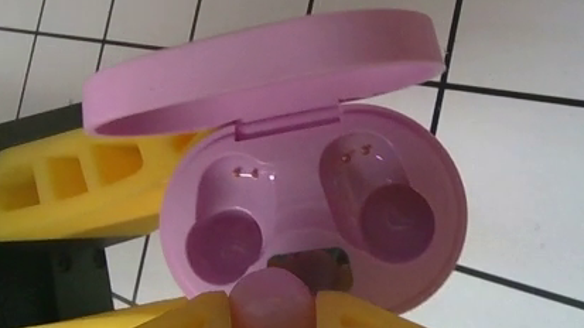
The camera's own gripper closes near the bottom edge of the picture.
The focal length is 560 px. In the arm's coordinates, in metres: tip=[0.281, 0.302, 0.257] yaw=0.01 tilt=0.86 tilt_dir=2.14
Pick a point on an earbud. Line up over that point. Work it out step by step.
Earbud: at (270, 323)
Going straight down, the gripper lands at: (274, 325)
Gap right in the image ≈ 0.005 m
Gap up in the image ≈ 0.001 m
Image right, in the arm's axes = (cos(yaw), sin(yaw)) = (cos(0.01), sin(0.01)) = (1.000, 0.010)
Image up, in the arm's axes = (-sin(yaw), cos(yaw)) = (-0.010, 1.000)
Move = gap right × image right + gap up × image up = 0.005 × (1.000, 0.010) + 0.001 × (-0.010, 1.000) = (0.005, 0.001) m
Goal = tip + move = (0.281, 0.302) + (0.005, 0.001) = (0.286, 0.303) m
Distance to move = √(0.005² + 0.001²) = 0.005 m
Lined up to begin with (within 0.02 m)? 0.005 < 0.02, so yes
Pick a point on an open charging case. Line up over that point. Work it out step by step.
Open charging case: at (444, 191)
Going straight down, the gripper lands at: (274, 325)
Gap right in the image ≈ 0.025 m
Gap up in the image ≈ 0.022 m
Image right, in the arm's axes = (cos(yaw), sin(yaw)) = (cos(0.01), sin(0.01)) = (1.000, 0.010)
Image up, in the arm's axes = (-sin(yaw), cos(yaw)) = (-0.010, 1.000)
Move = gap right × image right + gap up × image up = 0.025 × (1.000, 0.010) + 0.022 × (-0.010, 1.000) = (0.025, 0.022) m
Goal = tip + move = (0.281, 0.302) + (0.025, 0.022) = (0.306, 0.324) m
Distance to move = √(0.025² + 0.022²) = 0.033 m
Lined up to begin with (within 0.02 m)? 0.033 ≥ 0.02, so no
